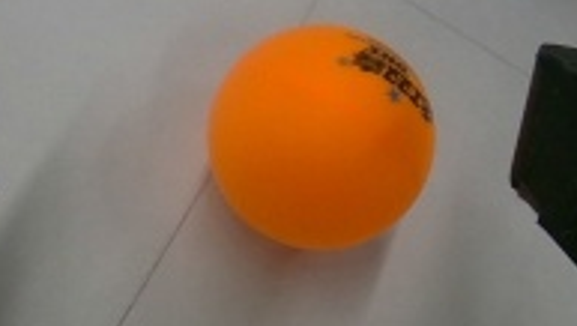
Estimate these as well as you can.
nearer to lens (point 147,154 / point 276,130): point 276,130
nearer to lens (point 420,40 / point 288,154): point 288,154
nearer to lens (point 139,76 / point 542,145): point 542,145
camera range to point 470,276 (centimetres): 14
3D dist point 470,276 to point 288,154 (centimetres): 6
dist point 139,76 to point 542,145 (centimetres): 8
